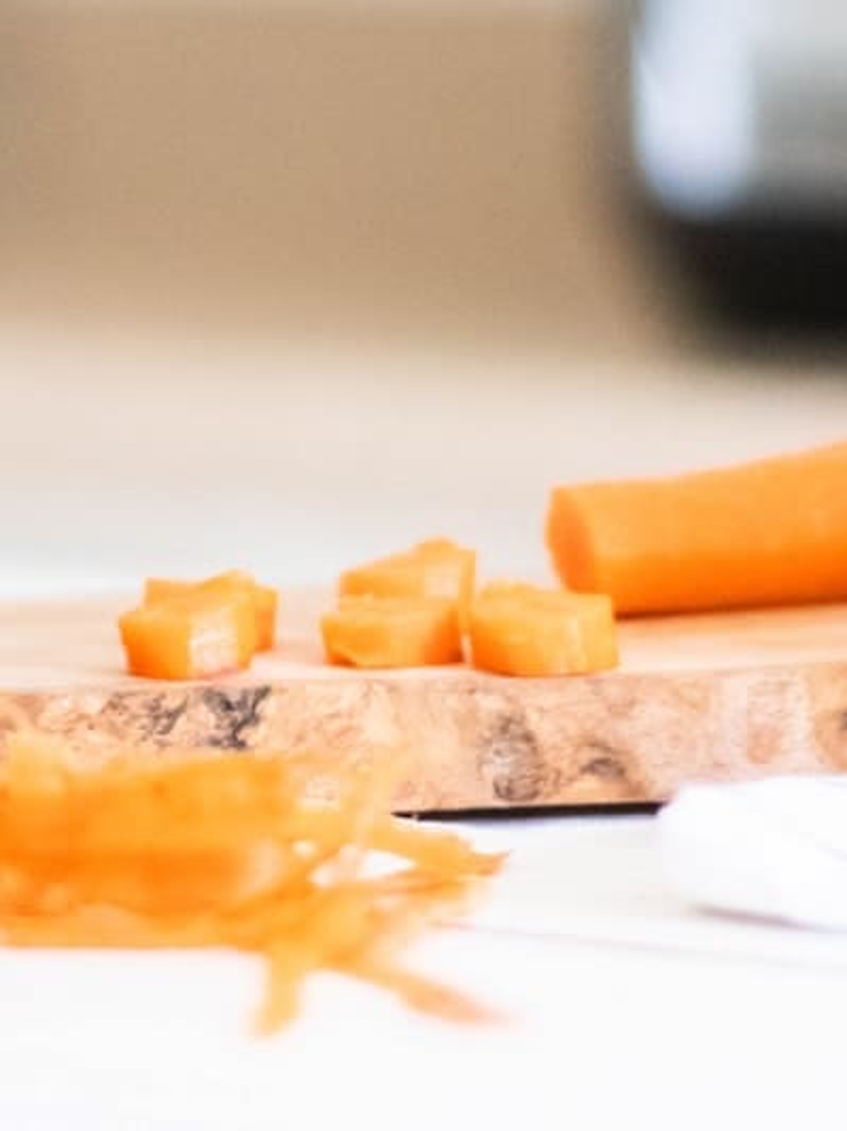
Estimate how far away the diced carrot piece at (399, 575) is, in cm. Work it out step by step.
Edge pixels: (342, 571), (476, 579)
Actual size ≈ 2.0 cm
Apparent size = √((476 − 342)² + (579 − 571)²) = 134 px
Focal length ≈ 6030 px
Depth = focal length × actual size ÷ apparent size = 6030 × 2.0 ÷ 134 = 90.0 cm
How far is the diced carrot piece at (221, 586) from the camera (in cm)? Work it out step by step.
Edge pixels: (145, 580), (276, 637)
Actual size ≈ 2.1 cm
Apparent size = √((276 − 145)² + (637 − 580)²) = 143 px
Depth = focal length × actual size ÷ apparent size = 6030 × 2.1 ÷ 143 = 88.6 cm
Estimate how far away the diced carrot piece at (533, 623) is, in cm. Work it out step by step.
Edge pixels: (464, 626), (617, 635)
Actual size ≈ 2.2 cm
Apparent size = √((617 − 464)² + (635 − 626)²) = 153 px
Depth = focal length × actual size ÷ apparent size = 6030 × 2.2 ÷ 153 = 86.7 cm
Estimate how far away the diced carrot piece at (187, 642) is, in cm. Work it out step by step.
Edge pixels: (121, 647), (255, 629)
Actual size ≈ 2.0 cm
Apparent size = √((255 − 121)² + (647 − 629)²) = 135 px
Depth = focal length × actual size ÷ apparent size = 6030 × 2.0 ÷ 135 = 89.3 cm
